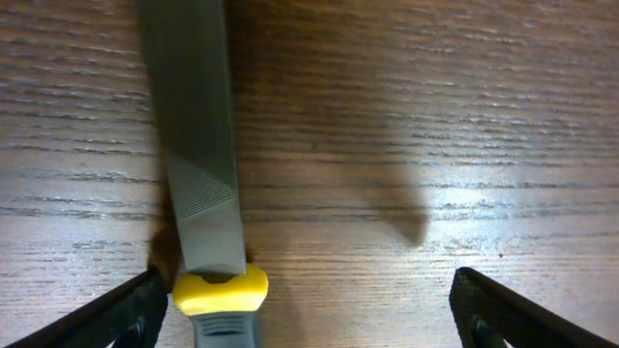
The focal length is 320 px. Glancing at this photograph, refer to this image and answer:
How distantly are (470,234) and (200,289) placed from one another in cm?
8.8

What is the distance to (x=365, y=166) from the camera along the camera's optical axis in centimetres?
8.7

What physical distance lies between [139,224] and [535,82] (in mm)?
113

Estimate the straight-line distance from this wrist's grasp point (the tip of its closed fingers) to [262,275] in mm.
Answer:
14

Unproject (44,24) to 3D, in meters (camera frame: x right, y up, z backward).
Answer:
(-0.053, 0.030, -0.062)

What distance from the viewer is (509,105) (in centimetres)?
8.4

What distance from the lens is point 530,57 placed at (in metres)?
0.078

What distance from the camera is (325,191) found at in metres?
0.090

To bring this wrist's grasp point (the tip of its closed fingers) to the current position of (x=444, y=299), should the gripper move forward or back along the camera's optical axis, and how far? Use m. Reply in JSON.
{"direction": "forward", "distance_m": 0.024}

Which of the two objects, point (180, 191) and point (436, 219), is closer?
point (180, 191)

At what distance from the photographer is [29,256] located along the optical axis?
87 millimetres

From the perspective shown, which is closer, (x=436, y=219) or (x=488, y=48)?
(x=488, y=48)

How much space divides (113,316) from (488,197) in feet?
0.354

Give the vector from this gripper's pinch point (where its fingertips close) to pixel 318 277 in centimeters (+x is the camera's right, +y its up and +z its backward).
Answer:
(0.4, -0.1, -1.1)

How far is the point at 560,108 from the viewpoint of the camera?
0.086 meters

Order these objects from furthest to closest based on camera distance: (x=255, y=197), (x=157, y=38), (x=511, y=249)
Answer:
(x=511, y=249) → (x=255, y=197) → (x=157, y=38)

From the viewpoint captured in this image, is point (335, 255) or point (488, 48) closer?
point (488, 48)

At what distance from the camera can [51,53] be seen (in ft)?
0.212

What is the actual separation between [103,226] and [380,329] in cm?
10.4

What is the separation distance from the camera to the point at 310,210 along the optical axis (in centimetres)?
9.2

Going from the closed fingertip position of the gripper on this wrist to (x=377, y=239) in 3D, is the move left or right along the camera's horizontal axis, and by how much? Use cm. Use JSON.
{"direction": "right", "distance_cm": 2.2}

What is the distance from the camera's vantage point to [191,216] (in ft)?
0.272

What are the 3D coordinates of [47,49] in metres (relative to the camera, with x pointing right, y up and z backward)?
(-0.054, 0.026, -0.064)

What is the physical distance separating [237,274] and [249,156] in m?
0.036

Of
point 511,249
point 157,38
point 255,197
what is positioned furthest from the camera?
point 511,249

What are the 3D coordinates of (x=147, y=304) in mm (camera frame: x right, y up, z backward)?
(-45, -36, -85)
